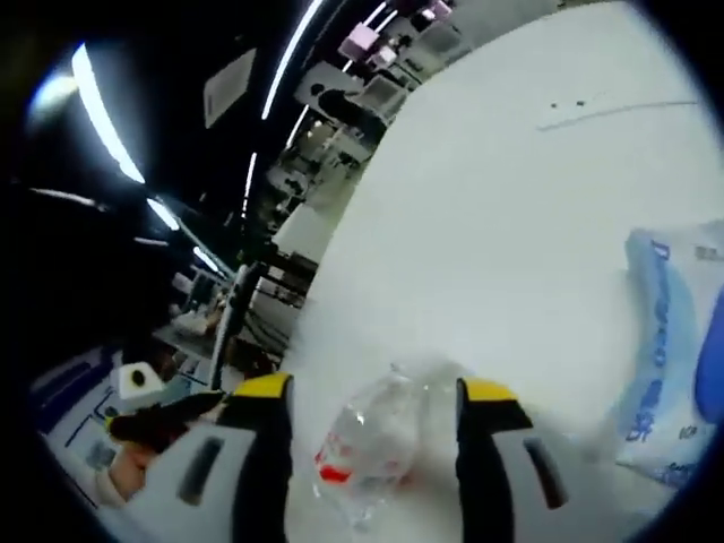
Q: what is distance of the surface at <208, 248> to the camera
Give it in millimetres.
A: 380
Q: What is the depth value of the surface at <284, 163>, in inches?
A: 195.6
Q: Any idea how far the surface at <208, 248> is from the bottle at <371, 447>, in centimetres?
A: 44.4
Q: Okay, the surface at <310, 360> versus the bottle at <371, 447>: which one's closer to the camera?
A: bottle at <371, 447>
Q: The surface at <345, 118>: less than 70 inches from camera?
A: No.
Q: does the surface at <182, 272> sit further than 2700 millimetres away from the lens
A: Yes.
